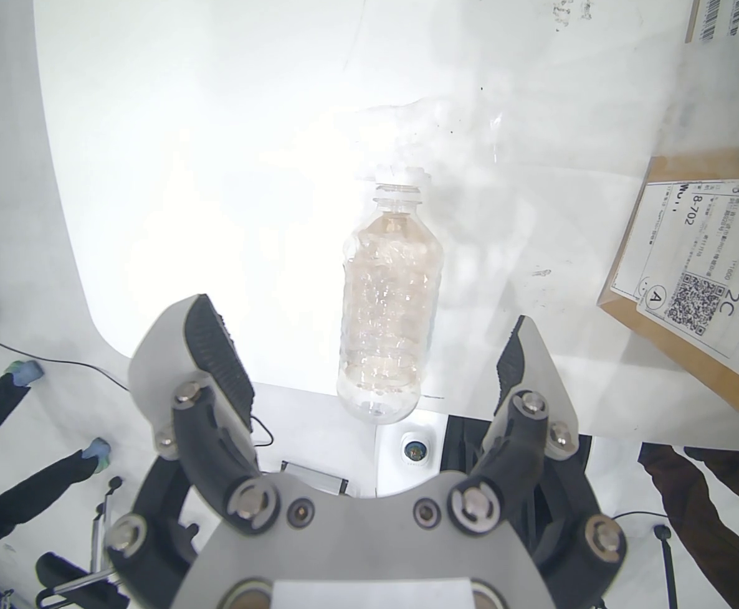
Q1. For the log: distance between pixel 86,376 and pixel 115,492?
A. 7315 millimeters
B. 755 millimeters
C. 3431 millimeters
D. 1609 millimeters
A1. B. 755 millimeters

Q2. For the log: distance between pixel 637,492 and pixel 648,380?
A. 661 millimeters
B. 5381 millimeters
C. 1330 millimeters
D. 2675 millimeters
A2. C. 1330 millimeters

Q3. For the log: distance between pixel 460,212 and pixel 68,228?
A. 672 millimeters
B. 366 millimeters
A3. B. 366 millimeters

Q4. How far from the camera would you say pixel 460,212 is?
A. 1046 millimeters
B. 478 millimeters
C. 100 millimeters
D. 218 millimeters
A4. D. 218 millimeters

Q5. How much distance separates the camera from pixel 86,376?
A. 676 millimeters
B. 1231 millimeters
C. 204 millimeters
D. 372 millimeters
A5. B. 1231 millimeters

